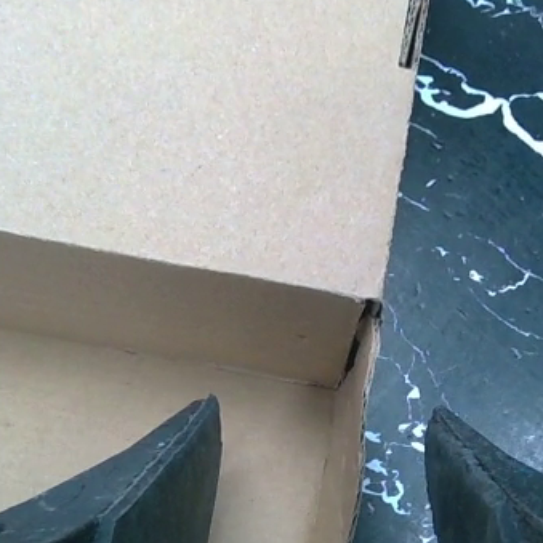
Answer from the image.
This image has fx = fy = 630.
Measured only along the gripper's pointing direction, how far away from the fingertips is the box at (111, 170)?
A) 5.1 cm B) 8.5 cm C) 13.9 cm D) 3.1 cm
D

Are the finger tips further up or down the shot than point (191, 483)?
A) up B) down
A

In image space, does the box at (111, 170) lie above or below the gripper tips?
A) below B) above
B

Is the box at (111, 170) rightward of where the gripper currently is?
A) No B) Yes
A

